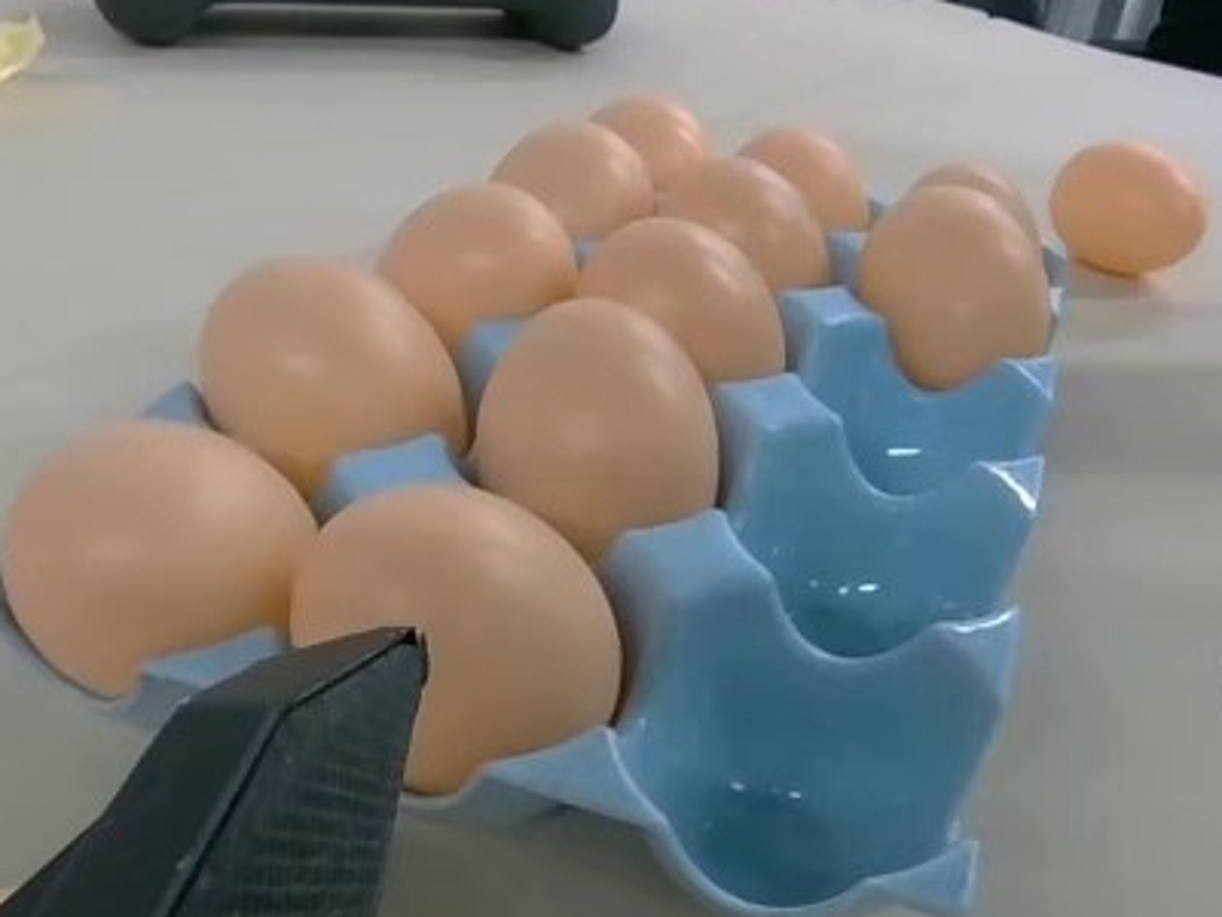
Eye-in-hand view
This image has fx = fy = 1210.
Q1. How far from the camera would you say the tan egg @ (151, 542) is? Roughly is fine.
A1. It's roughly 15 cm from the lens.

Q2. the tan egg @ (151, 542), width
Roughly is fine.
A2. I'd put it at 4 cm.

